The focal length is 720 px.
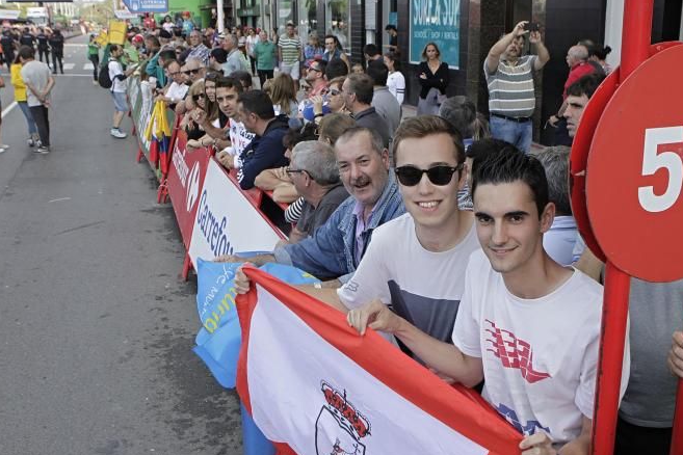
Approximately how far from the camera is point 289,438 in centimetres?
287

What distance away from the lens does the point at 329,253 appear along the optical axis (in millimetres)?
3776

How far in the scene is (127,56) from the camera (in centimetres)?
2095

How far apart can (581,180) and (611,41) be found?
32.9ft

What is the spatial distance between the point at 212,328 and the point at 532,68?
22.9 feet

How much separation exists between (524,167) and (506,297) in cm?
40

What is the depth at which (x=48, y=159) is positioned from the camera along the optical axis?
519 inches

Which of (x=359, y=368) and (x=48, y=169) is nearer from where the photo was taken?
(x=359, y=368)

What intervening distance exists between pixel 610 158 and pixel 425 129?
4.67 ft

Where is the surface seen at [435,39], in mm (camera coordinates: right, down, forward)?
(2015, -4050, 15211)

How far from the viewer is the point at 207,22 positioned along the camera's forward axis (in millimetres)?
47074

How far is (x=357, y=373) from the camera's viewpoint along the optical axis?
2.41 m

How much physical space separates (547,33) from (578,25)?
2.49 ft

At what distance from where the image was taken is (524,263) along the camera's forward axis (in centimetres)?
205

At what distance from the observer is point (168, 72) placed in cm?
1199

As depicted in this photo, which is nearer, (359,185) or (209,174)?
(359,185)

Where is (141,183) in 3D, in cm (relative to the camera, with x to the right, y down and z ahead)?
(-306, -69, 1125)

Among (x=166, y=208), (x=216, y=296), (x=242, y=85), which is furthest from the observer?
(x=166, y=208)

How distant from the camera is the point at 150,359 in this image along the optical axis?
538cm

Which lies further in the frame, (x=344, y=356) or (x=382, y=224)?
(x=382, y=224)

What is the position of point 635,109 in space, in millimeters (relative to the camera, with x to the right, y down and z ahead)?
(608, -244, 1437)

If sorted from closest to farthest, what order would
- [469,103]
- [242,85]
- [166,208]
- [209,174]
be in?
[469,103], [209,174], [242,85], [166,208]

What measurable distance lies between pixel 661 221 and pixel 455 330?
0.98 m
